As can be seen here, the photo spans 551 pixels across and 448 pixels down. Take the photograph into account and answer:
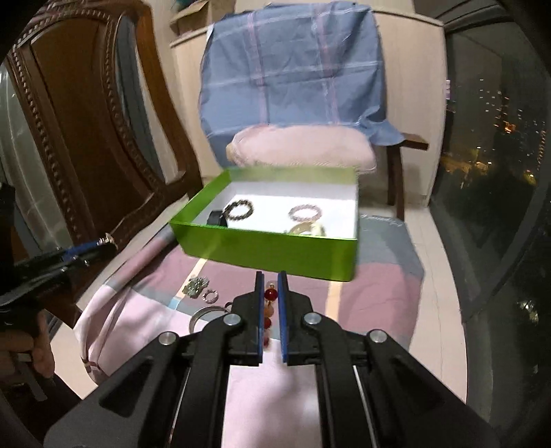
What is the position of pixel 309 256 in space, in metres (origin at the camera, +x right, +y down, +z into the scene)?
(0.044, 0.038, 0.245)

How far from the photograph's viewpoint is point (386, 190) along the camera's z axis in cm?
108.0

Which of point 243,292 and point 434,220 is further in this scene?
point 434,220

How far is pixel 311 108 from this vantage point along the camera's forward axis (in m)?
0.90

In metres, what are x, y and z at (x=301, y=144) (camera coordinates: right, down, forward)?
(0.074, -0.199, 0.498)

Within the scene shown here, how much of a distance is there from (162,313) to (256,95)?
101.4 centimetres

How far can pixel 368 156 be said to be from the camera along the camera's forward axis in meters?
0.44

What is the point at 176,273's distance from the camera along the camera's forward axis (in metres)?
0.31

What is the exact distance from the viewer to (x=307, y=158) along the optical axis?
0.42m

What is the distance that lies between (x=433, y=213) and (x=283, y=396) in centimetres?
125.2

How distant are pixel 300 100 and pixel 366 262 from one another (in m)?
0.90

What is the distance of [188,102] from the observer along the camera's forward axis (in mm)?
1138

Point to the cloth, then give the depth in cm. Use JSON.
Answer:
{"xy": [372, 286], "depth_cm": 23.7}

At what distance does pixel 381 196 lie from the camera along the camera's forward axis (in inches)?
43.81

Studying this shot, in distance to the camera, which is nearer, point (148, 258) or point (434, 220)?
point (148, 258)

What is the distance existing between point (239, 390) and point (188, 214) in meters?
0.28

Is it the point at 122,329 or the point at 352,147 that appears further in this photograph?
the point at 352,147

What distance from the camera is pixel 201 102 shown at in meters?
0.92
